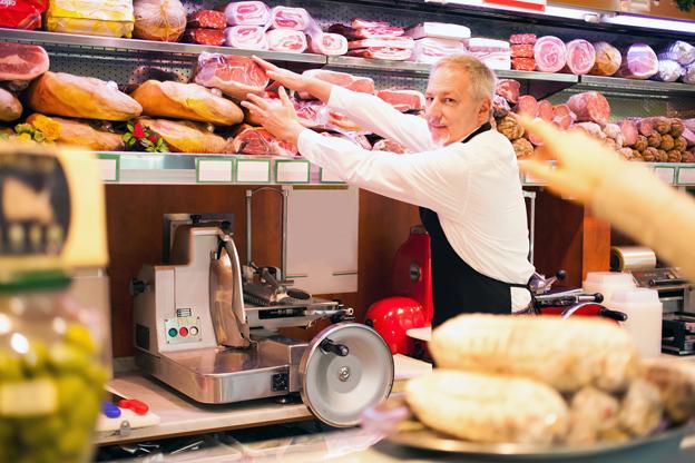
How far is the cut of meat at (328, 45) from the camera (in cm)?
376.7
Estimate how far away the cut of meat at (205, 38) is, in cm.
353.7
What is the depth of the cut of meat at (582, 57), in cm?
438.7
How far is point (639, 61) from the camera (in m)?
4.617
